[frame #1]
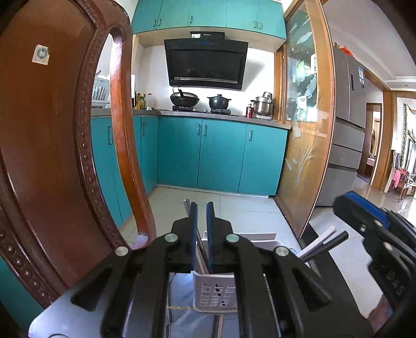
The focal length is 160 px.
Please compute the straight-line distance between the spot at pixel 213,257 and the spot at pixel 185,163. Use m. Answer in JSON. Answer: {"value_m": 1.491}
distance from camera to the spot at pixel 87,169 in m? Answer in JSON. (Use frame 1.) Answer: {"value_m": 0.155}
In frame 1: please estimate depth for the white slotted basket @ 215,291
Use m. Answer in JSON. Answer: {"value_m": 0.185}
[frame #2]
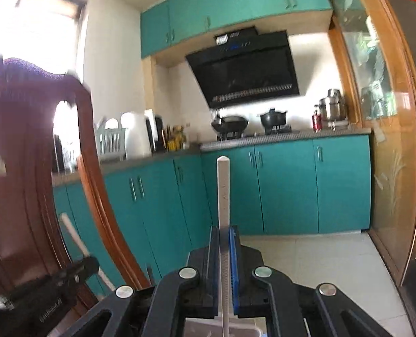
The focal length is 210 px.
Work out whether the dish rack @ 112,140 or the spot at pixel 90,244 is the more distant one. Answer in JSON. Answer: {"value": "dish rack @ 112,140"}
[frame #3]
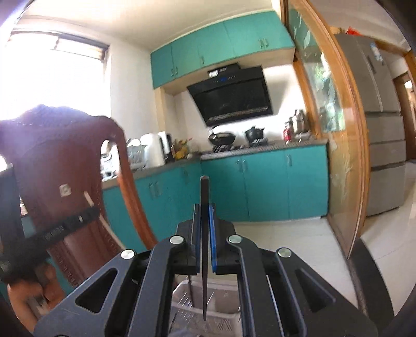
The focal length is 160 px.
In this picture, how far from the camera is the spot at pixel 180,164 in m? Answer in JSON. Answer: {"value_m": 1.302}
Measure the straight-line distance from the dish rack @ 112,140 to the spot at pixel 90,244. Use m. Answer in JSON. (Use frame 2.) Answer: {"value_m": 0.491}
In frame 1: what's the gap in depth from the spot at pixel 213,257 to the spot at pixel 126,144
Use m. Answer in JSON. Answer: {"value_m": 0.180}
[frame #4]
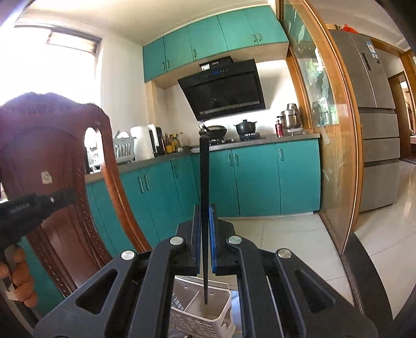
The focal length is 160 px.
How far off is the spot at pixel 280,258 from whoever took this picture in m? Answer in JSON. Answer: {"value_m": 0.062}
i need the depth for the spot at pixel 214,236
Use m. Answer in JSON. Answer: {"value_m": 0.087}
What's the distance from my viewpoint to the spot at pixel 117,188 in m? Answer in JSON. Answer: {"value_m": 0.353}
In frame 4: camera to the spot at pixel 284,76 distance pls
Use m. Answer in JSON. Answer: {"value_m": 1.566}
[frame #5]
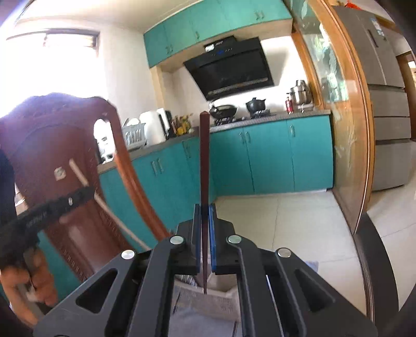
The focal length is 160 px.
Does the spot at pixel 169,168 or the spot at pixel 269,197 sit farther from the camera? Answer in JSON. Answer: {"value": "spot at pixel 269,197"}
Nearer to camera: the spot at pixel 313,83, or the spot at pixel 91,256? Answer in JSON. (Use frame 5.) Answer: {"value": "spot at pixel 91,256"}
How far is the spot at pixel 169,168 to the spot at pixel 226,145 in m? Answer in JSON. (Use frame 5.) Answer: {"value_m": 0.657}
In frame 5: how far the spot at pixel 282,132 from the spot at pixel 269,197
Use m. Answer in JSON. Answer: {"value_m": 0.655}
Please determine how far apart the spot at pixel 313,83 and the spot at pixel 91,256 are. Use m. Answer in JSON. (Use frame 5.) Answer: {"value_m": 2.113}
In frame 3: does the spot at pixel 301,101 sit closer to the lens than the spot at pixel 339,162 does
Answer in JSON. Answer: {"value": false}
